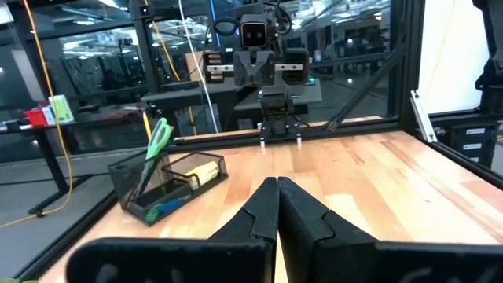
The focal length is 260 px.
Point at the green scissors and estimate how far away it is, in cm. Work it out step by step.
Pixel: (161, 134)
Edges: (135, 196), (167, 120)
Span in the image = √((167 - 135)² + (196 - 120)²) = 82 px
Physical span ≈ 15.9 cm
Distance = focal length × physical span / span in the image = 260 × 15.9 / 82 = 50.4 cm
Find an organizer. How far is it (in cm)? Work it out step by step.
Pixel: (175, 185)
Edges: (119, 199), (222, 157)
Span in the image = √((222 - 119)² + (199 - 157)²) = 111 px
Physical span ≈ 22.1 cm
Distance = focal length × physical span / span in the image = 260 × 22.1 / 111 = 51.8 cm
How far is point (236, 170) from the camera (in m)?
0.621
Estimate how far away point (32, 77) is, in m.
3.400
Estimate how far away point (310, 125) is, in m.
0.832
